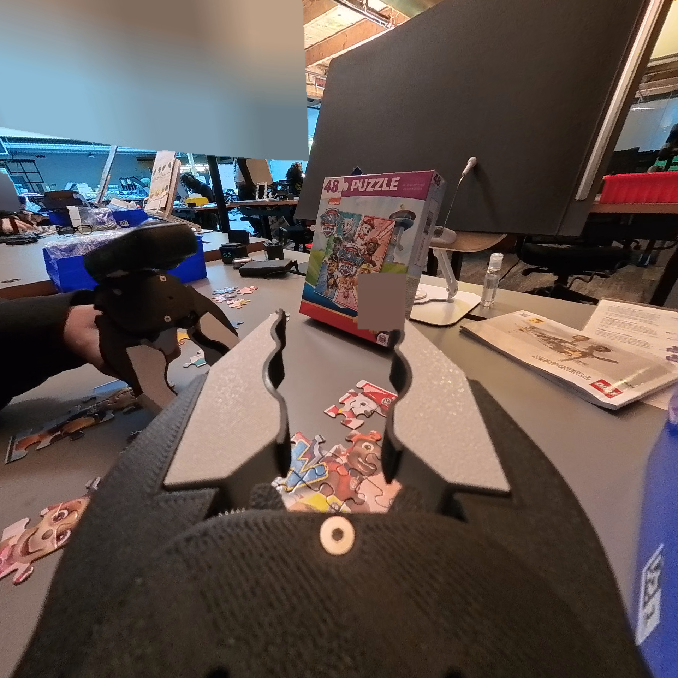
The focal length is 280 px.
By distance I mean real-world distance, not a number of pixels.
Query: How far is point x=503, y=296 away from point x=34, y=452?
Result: 67.8 centimetres
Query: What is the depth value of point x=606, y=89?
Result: 26.8 centimetres
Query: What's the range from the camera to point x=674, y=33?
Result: 353.8 centimetres
